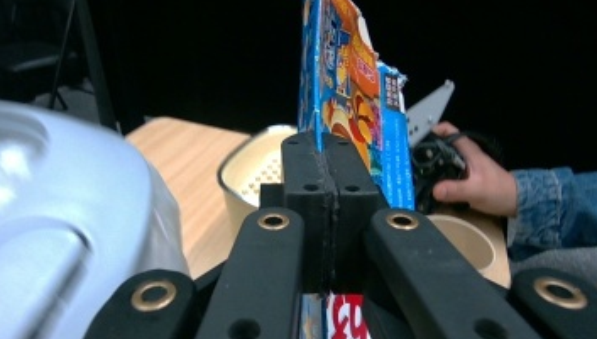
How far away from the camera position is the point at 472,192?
411 millimetres

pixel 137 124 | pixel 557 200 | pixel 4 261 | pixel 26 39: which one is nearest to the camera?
pixel 4 261

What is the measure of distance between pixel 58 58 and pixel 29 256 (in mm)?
1979

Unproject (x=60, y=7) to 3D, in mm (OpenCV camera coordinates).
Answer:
(-1094, -741, 1652)

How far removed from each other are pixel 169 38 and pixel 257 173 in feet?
4.04

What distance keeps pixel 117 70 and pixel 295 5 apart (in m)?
0.77

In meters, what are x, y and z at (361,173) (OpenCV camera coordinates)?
(0.017, 0.001, 0.099)

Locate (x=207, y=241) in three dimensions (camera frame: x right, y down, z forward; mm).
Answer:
(-109, 85, 431)

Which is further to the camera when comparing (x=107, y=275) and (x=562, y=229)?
(x=562, y=229)

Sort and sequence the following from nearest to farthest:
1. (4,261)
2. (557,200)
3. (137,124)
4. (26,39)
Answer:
1. (4,261)
2. (557,200)
3. (137,124)
4. (26,39)

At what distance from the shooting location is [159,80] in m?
1.52

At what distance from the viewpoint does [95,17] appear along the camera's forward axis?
4.300 ft

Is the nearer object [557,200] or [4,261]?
[4,261]

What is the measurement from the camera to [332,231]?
0.09 m

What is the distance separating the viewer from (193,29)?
1.33 meters

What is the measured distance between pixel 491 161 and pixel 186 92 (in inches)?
51.28

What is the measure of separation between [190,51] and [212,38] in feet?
0.41

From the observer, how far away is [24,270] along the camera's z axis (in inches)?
2.99

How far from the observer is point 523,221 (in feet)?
1.38

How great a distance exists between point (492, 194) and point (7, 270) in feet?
1.43

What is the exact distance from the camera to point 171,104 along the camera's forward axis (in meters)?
1.56

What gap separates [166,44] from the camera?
1414 millimetres

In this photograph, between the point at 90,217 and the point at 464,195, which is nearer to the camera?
the point at 90,217
